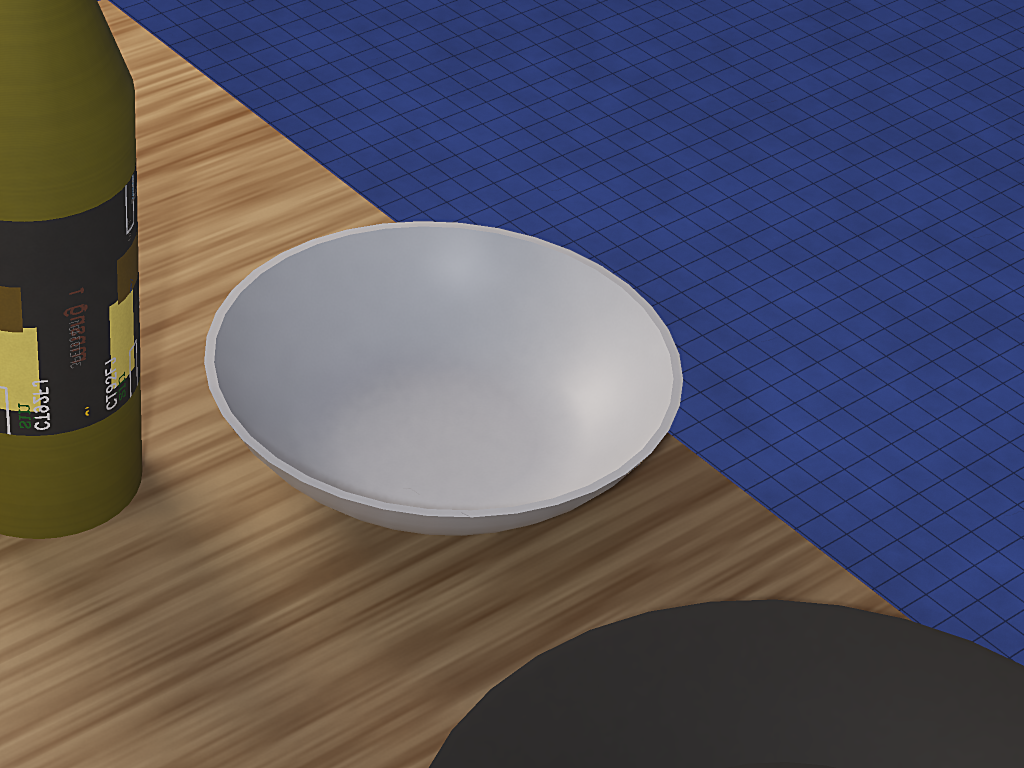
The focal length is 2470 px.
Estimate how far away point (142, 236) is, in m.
0.860
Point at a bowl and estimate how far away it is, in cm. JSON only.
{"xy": [443, 375], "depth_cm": 80.6}
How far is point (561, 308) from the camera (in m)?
0.809
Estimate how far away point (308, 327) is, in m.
0.799
